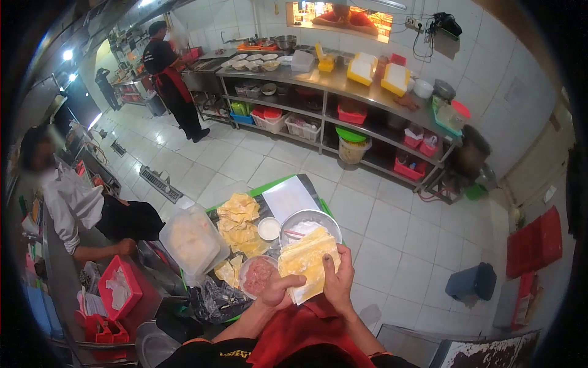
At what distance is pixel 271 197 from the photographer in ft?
2.707

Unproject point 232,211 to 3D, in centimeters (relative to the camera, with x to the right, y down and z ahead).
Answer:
(-24.8, 8.0, 72.2)

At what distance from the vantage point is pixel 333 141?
171.2cm

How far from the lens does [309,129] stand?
175.9 centimetres

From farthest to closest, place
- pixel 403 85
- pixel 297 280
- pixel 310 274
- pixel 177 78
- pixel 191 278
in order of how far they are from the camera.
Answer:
pixel 177 78, pixel 403 85, pixel 191 278, pixel 310 274, pixel 297 280

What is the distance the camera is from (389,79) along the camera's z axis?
1181 millimetres

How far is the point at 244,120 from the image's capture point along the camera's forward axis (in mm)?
2042

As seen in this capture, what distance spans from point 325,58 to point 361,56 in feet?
1.076

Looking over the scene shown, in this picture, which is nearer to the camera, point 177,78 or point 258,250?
point 258,250

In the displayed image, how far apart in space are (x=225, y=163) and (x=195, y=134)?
30.89 inches

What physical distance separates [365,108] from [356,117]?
0.115 m

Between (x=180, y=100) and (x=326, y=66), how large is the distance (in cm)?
159.6

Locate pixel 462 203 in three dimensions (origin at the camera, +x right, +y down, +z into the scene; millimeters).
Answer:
(1994, 141, 1569)

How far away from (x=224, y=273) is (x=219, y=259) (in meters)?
0.068

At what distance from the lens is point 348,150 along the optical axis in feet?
5.100

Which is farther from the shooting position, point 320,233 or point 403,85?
point 403,85

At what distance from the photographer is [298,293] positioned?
0.337 meters

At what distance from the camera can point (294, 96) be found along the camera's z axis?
1.625 meters

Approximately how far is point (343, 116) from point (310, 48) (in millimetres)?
844

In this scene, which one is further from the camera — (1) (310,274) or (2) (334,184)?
(2) (334,184)

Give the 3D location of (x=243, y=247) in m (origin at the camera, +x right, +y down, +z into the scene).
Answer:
(-0.209, 0.228, 0.728)

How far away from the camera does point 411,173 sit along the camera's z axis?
1.544 meters

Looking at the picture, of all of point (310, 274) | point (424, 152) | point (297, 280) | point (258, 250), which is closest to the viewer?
point (297, 280)
